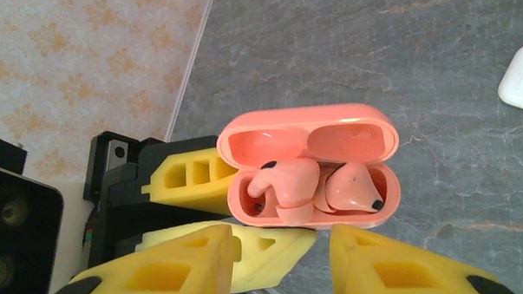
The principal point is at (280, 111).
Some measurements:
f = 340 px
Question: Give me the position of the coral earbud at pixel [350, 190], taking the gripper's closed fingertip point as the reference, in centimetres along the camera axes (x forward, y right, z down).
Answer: [1.1, 2.1, -1.1]

